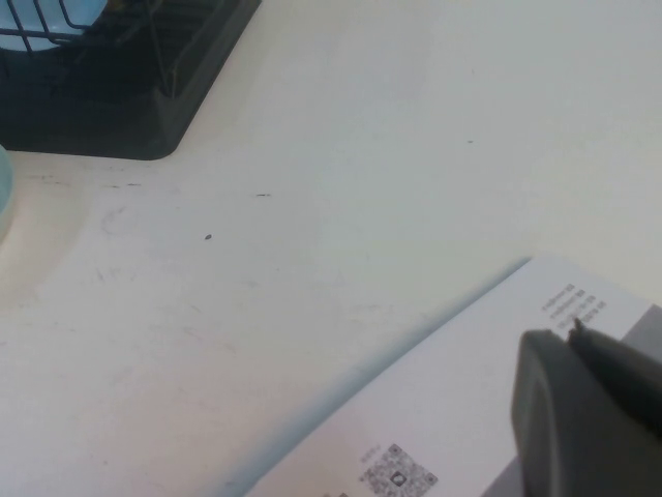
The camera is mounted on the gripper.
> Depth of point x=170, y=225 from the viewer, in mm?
Looks like 352 mm.
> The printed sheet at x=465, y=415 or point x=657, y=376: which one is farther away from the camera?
Farther: the printed sheet at x=465, y=415
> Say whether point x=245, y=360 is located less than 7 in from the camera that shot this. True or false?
false
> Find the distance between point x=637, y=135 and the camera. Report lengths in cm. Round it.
About 42 cm from the camera.
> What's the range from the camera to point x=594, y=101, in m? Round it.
Roughly 0.45 m.
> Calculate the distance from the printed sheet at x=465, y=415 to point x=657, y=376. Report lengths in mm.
~160 mm
